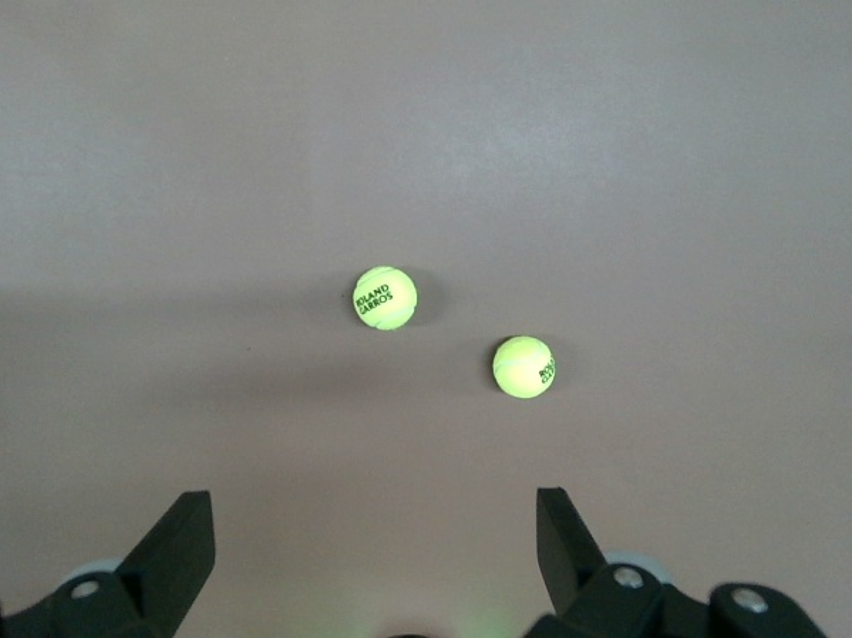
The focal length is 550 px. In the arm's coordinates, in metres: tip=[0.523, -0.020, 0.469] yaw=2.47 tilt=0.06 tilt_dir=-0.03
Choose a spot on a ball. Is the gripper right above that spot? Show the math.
Ball: at (384, 297)
Going straight down, the gripper lands at: (418, 287)
Gap right in the image ~ -0.035 m
Gap up in the image ~ -0.003 m
Image right, in the arm's axes = (cos(yaw), sin(yaw)) = (cos(2.47), sin(2.47)) = (-0.783, 0.622)
Image up, in the arm's axes = (-sin(yaw), cos(yaw)) = (-0.622, -0.783)
Move = gap right * image right + gap up * image up = -0.035 * (-0.783, 0.622) + (-0.003) * (-0.622, -0.783) = (0.029, -0.019) m
Target = tip + move = (0.523, -0.020) + (0.029, -0.019) = (0.552, -0.039) m
Length of the move = sqrt(0.029**2 + (-0.019)**2) = 0.035 m
Lined up (within 0.02 m)? 0.035 >= 0.02, so no
